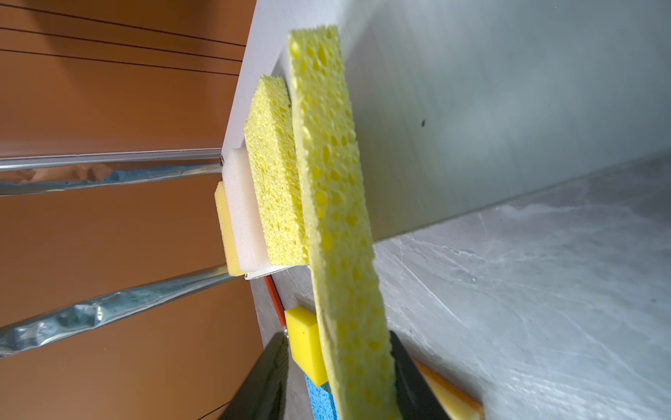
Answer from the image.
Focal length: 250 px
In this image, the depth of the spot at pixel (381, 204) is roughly 11.5 cm.
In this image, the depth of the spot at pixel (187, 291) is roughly 34.8 cm.
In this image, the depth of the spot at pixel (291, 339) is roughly 37.9 cm.
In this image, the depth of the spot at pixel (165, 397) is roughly 60.6 cm.
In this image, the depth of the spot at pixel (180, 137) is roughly 62.6 cm.
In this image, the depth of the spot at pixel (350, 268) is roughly 7.6 cm.
